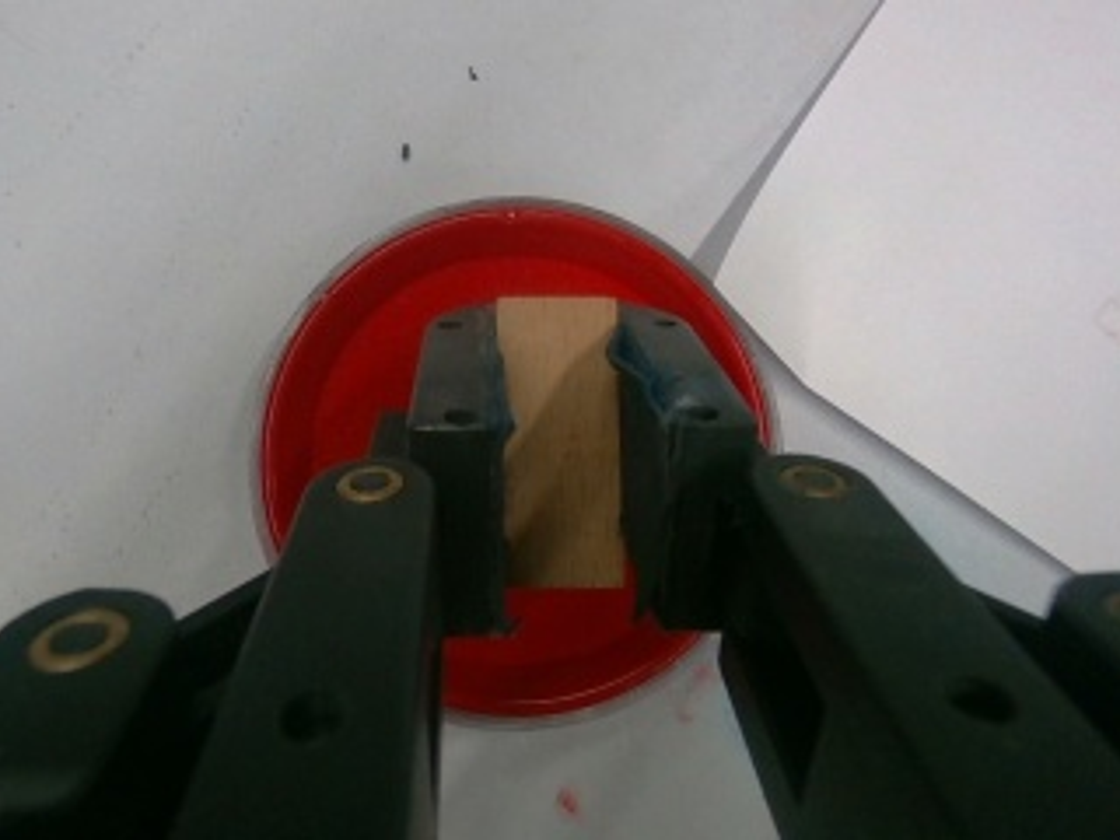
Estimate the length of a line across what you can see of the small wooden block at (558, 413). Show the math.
Actual span: about 3.9 cm
Endpoints: (555, 300), (565, 587)
Span in pixels = sqrt((565 - 555)^2 + (587 - 300)^2) = 287 px
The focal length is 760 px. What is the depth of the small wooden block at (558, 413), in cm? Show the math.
Distance = focal length * actual span / span in pixels = 760 * 3.9 / 287 = 10.3 cm
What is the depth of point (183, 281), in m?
0.129
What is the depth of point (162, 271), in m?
0.129
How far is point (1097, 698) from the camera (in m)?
0.061
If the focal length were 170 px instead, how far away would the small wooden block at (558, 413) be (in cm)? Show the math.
Distance = focal length * actual span / span in pixels = 170 * 3.9 / 287 = 2.3 cm
